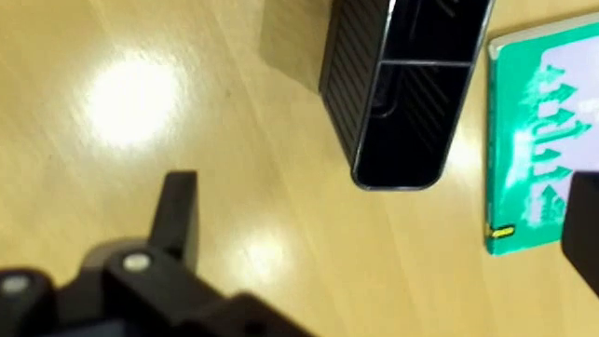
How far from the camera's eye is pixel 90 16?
45.0 centimetres

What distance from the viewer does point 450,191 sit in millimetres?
625

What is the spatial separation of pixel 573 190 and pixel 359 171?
0.305m

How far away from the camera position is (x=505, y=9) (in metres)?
0.524

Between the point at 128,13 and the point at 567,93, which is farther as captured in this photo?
the point at 567,93

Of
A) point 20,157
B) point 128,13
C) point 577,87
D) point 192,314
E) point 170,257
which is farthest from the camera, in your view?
point 577,87

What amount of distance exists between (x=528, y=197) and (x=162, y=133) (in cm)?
33.0

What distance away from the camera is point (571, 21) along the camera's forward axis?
538mm

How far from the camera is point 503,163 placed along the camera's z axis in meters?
0.597

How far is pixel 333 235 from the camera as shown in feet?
2.050

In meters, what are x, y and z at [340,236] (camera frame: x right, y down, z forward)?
(0.036, 0.061, 0.627)

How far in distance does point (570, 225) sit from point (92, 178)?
0.426 metres

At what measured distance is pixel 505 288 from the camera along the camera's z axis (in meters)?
0.723

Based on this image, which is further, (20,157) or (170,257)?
(20,157)

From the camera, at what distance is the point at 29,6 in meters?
0.436

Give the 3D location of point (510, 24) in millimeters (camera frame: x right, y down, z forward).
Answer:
(161, -111, 533)

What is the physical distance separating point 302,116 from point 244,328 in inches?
17.77

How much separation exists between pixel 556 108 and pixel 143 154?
0.335 metres

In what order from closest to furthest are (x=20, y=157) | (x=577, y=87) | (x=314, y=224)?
1. (x=20, y=157)
2. (x=577, y=87)
3. (x=314, y=224)

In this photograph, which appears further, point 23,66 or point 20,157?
point 20,157

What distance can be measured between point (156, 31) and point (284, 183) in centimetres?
17.6

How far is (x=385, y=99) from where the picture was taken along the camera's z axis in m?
0.523

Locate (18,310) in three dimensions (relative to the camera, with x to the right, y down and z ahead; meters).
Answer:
(-0.042, 0.021, 0.101)
